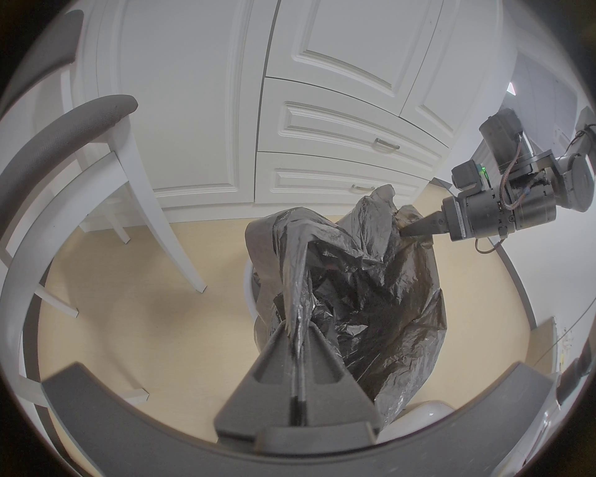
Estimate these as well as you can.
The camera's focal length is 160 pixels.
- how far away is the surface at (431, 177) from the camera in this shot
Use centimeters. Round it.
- about 61 cm
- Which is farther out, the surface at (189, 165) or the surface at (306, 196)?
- the surface at (306, 196)
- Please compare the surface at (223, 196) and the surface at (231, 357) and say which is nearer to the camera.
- the surface at (231, 357)
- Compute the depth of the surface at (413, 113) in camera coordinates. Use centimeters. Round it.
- about 36 cm
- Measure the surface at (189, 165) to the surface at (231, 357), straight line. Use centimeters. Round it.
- about 50 cm
